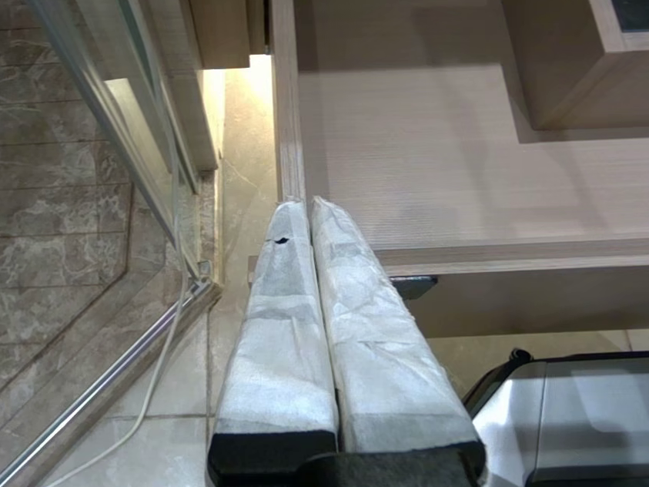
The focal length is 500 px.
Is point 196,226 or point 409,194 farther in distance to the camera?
point 196,226

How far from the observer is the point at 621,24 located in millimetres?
420

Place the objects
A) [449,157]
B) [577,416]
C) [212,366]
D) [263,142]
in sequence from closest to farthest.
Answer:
1. [577,416]
2. [449,157]
3. [212,366]
4. [263,142]

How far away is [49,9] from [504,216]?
400mm

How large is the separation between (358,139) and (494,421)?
27.4 centimetres

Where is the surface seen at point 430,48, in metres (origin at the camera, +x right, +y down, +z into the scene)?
(0.106, -0.203, 0.535)

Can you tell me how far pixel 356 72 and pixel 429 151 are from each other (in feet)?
0.369

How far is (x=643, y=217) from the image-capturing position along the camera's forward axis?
0.496m

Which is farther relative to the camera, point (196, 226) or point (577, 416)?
point (196, 226)

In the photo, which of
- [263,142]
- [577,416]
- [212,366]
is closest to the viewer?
[577,416]

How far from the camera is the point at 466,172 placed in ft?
1.610

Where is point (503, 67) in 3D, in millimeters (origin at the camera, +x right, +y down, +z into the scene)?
(179, -180, 535)

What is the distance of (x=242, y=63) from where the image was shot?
1.852 feet

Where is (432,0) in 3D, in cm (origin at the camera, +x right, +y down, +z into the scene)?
(11.3, -26.3, 55.5)

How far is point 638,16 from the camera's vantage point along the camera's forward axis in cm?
42.5

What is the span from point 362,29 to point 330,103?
0.327 ft

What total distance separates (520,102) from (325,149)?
20.4 cm

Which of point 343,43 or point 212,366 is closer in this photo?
point 343,43

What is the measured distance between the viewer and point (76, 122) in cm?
71.9

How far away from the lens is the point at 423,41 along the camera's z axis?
537 millimetres

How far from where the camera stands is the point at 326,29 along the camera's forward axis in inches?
20.89

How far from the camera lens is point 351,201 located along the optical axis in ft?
1.524

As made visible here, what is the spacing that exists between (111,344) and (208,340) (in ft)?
0.408
